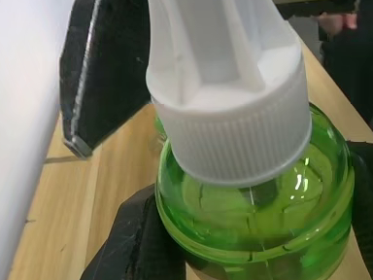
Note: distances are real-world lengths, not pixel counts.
How far apart, point to point, are the point at (63, 64) and the point at (214, 132)? No need to be exact. 32mm
Tell which is farther away: the point at (49, 109) or the point at (223, 149). the point at (49, 109)
Give me the range from the camera to the point at (62, 255). No need to be exact. 264mm
How far away does the point at (214, 132) sit from the point where this was shot? No need to be exact. 59mm
depth from camera for the point at (165, 71)
No need to be exact. 61mm
In this picture, how far from the camera is the point at (362, 179)? No need to be exact. 70mm
